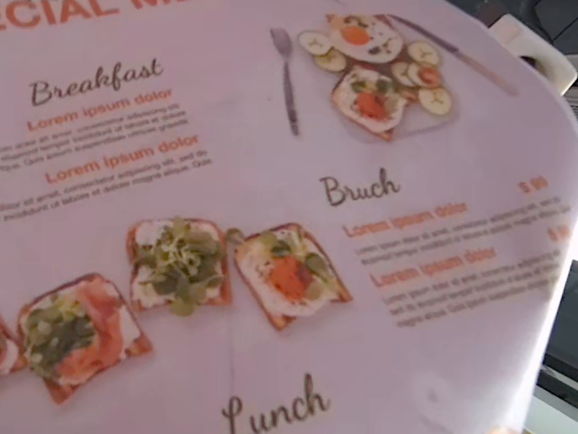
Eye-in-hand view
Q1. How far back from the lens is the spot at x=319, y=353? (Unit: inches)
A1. 4.7 inches or so.

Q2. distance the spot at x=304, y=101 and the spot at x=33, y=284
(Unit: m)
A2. About 0.090 meters apart.

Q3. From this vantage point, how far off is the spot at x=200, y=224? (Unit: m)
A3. About 0.129 meters.

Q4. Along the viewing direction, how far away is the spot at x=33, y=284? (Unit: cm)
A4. About 10.9 centimeters.

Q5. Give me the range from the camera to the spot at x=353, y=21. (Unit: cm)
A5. I'd say 19.2 centimeters.

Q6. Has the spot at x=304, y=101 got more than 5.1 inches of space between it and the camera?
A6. Yes.

